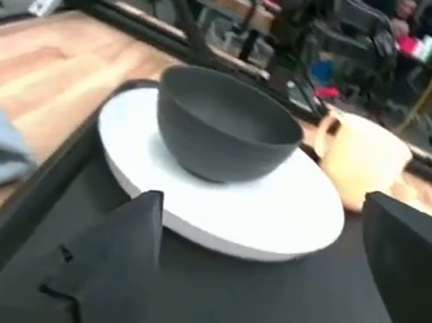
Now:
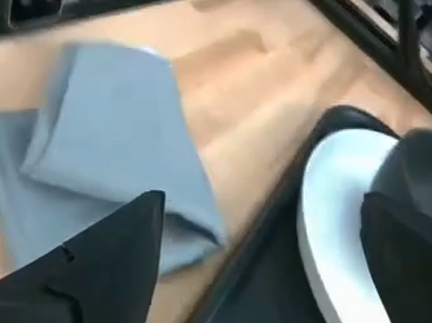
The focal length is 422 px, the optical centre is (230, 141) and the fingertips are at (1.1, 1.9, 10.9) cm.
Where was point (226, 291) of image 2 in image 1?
[44, 191]
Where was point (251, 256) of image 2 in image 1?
[65, 173]
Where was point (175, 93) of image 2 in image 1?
out of view
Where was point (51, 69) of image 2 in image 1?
out of view
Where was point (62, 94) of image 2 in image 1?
out of view
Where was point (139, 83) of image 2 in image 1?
out of view
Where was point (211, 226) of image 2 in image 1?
[19, 150]
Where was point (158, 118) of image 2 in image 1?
out of view
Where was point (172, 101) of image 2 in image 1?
out of view
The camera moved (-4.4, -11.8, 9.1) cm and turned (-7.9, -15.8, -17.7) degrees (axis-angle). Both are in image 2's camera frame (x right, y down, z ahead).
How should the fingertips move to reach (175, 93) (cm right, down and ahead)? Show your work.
Same point in image 1: out of view, so can't triangulate
Depth by eye ≈ 28.0 cm
Right of the camera = (x - centre x) × depth / focal length = (175 - 230) × 28.0 / 422 = -3.6 cm
Down from the camera = (y - centre y) × depth / focal length = (93 - 141) × 28.0 / 422 = -3.2 cm
Offset = (right, down, depth) - fingertips = (-3.6, -3.2, 28.0) - (1.1, 1.9, 10.9) = (-4.7, -5.1, 17.1) cm
Between the fingers? no
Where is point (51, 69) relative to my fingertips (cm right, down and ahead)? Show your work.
Same point in image 1: out of view, so can't triangulate
Depth by eye ≈ 27.9 cm
Right of the camera ≈ -12.0 cm
Down from the camera ≈ -4.9 cm
Offset = (right, down, depth) - fingertips = (-12.0, -4.9, 27.9) - (1.1, 1.9, 10.9) = (-13.1, -6.8, 17.0) cm
Between the fingers? no
